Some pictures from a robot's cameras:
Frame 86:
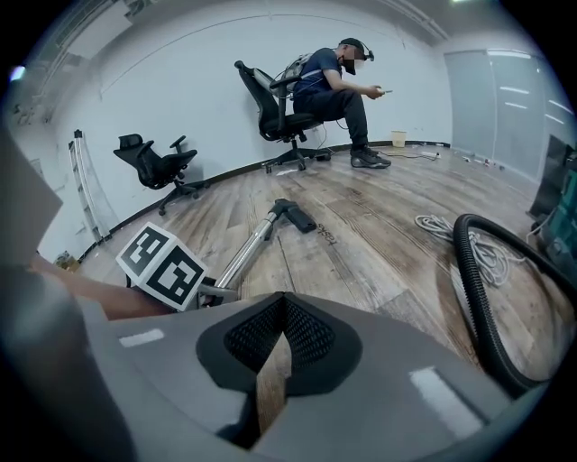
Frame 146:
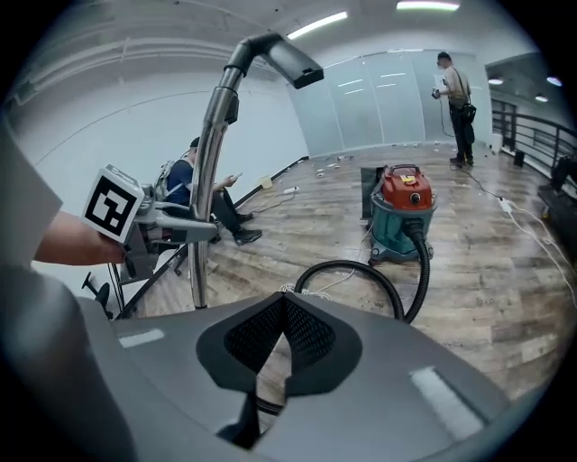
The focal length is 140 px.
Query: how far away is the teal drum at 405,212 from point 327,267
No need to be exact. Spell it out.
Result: Forty-nine centimetres.
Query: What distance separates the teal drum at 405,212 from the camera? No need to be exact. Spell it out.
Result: Forty-four centimetres.
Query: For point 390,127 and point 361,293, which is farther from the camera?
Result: Point 390,127.
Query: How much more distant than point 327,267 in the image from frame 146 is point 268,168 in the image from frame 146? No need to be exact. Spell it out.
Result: Two hundred twenty-one centimetres.
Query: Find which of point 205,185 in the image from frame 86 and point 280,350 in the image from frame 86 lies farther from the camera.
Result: Point 205,185 in the image from frame 86.
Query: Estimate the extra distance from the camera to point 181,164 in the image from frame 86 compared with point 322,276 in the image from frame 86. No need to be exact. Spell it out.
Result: Eighty-nine centimetres.
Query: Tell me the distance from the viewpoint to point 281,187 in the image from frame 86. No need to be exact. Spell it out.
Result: Eighty-two centimetres.
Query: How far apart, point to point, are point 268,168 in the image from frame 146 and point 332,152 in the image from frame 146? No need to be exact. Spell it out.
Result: Two hundred one centimetres.
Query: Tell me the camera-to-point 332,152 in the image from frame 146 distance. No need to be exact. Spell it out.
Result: Three hundred fifty-nine centimetres.
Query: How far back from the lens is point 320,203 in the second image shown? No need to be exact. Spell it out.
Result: One hundred forty-three centimetres.
